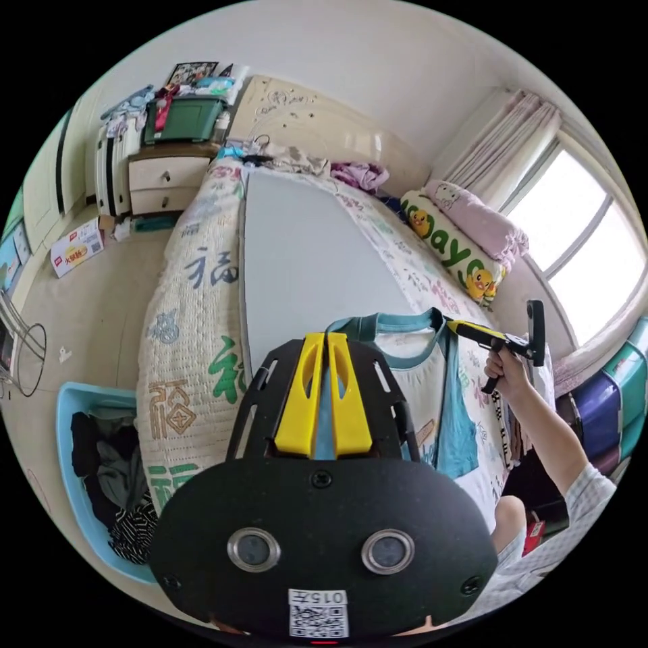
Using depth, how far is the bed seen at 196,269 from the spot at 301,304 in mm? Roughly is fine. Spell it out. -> two hundred fourteen millimetres
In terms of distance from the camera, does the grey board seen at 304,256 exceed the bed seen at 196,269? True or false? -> true
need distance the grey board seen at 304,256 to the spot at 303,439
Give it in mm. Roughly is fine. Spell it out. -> four hundred eight millimetres
